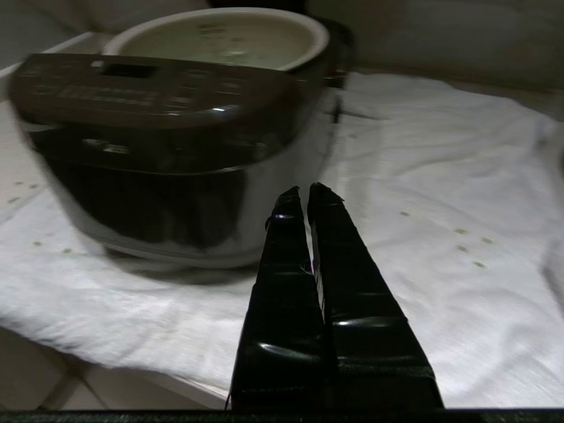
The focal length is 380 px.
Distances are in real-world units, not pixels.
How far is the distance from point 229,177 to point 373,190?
247 millimetres

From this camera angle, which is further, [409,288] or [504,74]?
[504,74]

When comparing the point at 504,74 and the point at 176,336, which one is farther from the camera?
the point at 504,74

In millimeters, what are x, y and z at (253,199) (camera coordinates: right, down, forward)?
(-24, -9, 305)

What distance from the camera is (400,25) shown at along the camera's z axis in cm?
64.2

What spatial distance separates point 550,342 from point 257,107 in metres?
0.32

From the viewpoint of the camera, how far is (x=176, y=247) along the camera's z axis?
335 mm

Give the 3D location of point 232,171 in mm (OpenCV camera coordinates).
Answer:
(-37, -29, 276)

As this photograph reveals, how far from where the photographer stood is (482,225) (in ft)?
1.42

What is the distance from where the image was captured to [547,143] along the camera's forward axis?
563 mm

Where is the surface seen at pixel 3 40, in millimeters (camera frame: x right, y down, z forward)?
(-513, -315, 697)

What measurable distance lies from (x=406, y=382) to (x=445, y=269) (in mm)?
353

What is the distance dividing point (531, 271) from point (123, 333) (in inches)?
15.86

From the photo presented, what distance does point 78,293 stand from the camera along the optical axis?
0.38m

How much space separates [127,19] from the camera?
858 mm

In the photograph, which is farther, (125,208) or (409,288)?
(409,288)

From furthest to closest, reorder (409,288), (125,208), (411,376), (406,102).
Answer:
(406,102)
(409,288)
(125,208)
(411,376)

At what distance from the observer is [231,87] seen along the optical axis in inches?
10.74

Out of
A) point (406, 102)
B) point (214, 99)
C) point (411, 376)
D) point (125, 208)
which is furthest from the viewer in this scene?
point (406, 102)

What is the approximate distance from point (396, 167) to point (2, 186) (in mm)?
532

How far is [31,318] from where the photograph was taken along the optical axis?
0.36 meters

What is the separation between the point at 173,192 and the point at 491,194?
0.39m

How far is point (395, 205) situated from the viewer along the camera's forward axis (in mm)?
457
